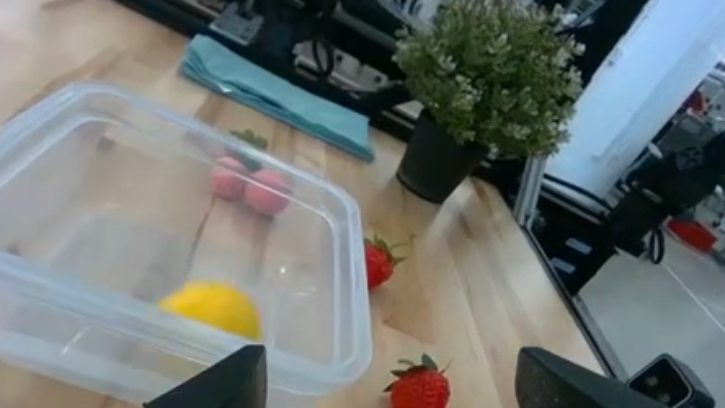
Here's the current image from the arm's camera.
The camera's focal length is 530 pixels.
finger-to-yellow lemon gap (cm)	15.4
finger-to-strawberry @ 418,390 gap (cm)	19.1
